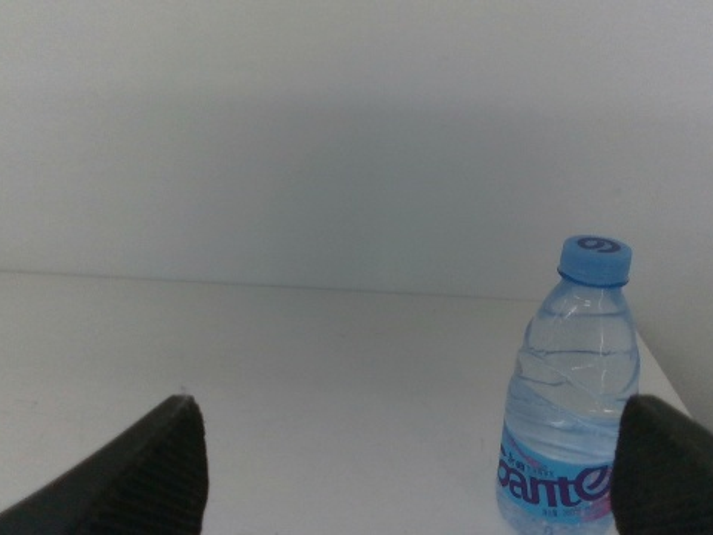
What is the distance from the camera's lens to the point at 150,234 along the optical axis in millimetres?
650

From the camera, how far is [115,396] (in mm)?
475

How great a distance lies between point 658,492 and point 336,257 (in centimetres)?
54.9

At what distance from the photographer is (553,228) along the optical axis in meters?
0.614

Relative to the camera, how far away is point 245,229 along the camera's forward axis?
0.639 metres

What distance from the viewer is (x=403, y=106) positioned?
0.581m

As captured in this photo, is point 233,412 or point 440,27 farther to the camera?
point 440,27

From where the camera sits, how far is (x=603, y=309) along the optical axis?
31.3cm

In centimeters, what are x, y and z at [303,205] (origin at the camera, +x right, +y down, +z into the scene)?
(-4.9, -5.7, 62.5)

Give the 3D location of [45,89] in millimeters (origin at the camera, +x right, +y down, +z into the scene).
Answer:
(-273, -156, 602)

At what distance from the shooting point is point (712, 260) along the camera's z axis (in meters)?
0.613

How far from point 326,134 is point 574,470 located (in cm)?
37.0

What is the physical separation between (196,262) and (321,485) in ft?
1.060

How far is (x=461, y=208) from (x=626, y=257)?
0.316 meters

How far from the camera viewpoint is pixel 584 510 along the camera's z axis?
0.340 metres

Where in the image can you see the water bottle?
[577,394]

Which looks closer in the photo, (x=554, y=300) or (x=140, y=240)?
(x=554, y=300)

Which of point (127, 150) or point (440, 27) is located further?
point (127, 150)
